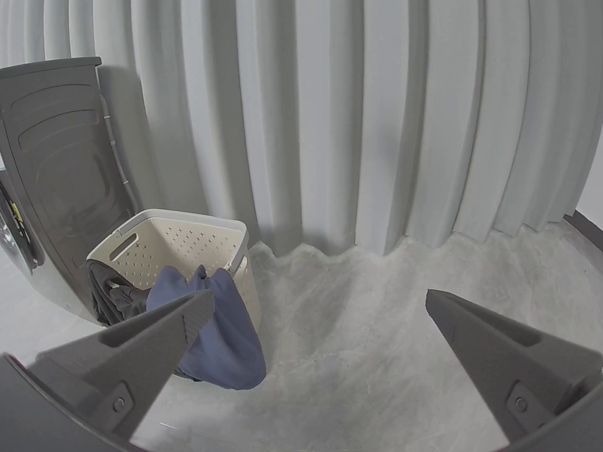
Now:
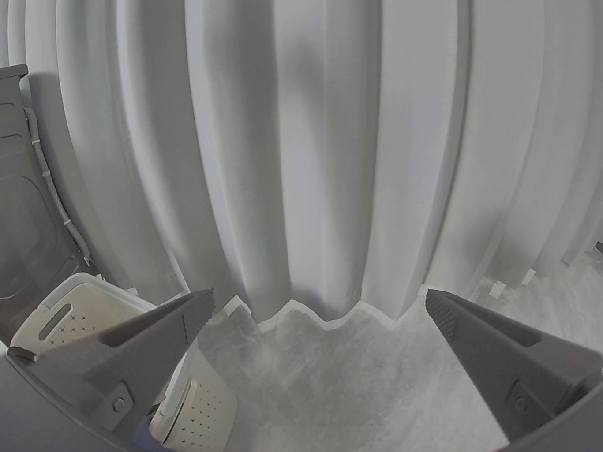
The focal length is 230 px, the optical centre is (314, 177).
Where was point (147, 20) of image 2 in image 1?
[214, 36]
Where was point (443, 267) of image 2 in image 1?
[418, 221]
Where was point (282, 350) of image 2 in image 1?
[295, 279]
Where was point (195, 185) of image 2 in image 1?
[238, 150]
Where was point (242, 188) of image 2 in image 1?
[275, 149]
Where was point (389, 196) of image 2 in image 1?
[372, 156]
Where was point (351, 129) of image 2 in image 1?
[345, 110]
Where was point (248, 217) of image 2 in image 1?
[277, 169]
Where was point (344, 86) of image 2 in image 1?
[341, 84]
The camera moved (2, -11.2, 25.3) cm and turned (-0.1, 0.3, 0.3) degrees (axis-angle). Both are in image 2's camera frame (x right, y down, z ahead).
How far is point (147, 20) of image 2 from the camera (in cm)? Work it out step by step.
Match in image 1: (214, 36)
Lens distortion: too large to triangulate
Estimated depth ≈ 33.0 cm
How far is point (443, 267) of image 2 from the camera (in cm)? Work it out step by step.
Match in image 1: (418, 221)
Lens distortion: too large to triangulate
Estimated depth ≈ 63.3 cm
